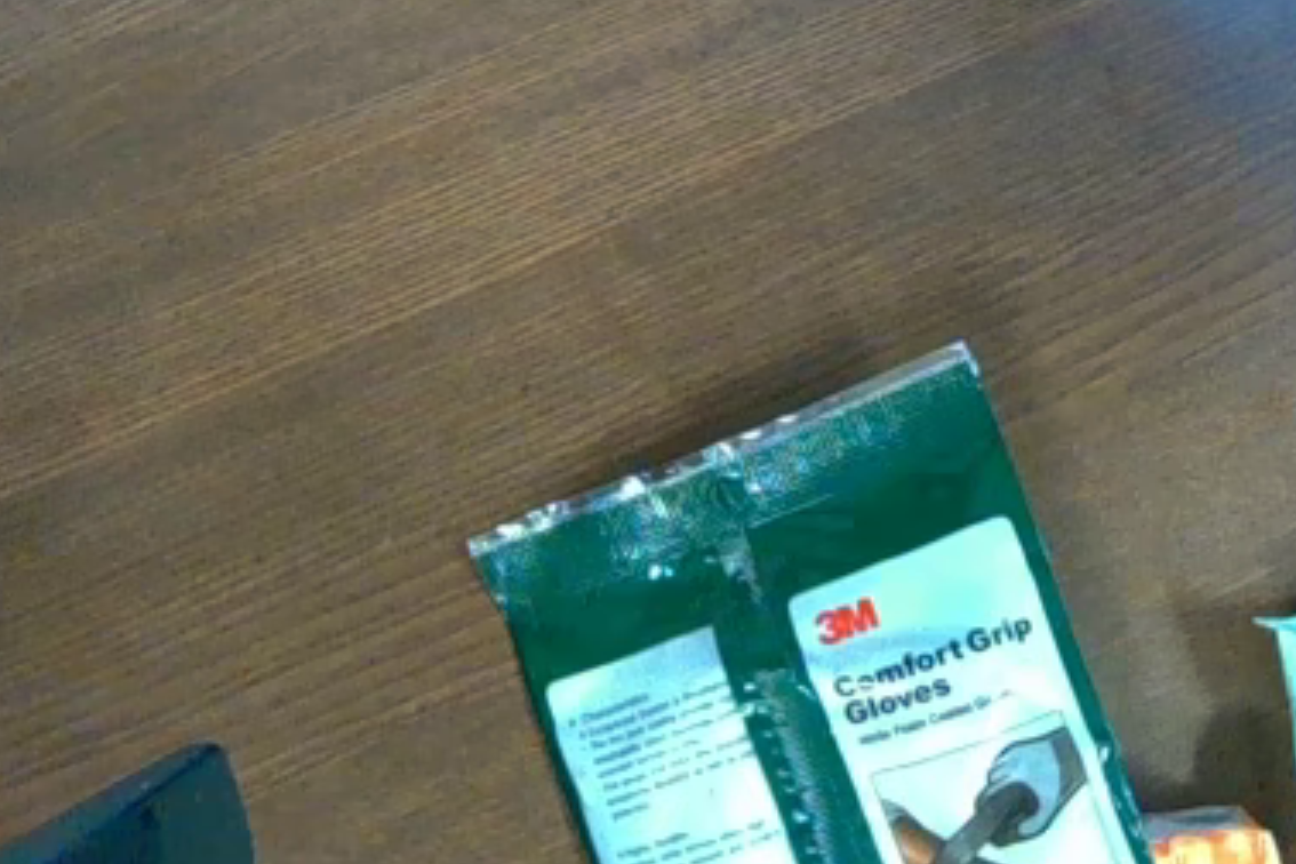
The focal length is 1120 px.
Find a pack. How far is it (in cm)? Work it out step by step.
Pixel: (848, 793)
Edges: (595, 860), (1083, 678)
Apparent span = √((1083 - 595)² + (860 - 678)²) = 521 px
Physical span ≈ 13.1 cm
Depth = focal length × physical span / apparent span = 1120 × 13.1 / 521 = 28.2 cm
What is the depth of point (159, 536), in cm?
30.7
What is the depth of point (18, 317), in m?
0.316
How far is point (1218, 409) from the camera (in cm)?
31.2
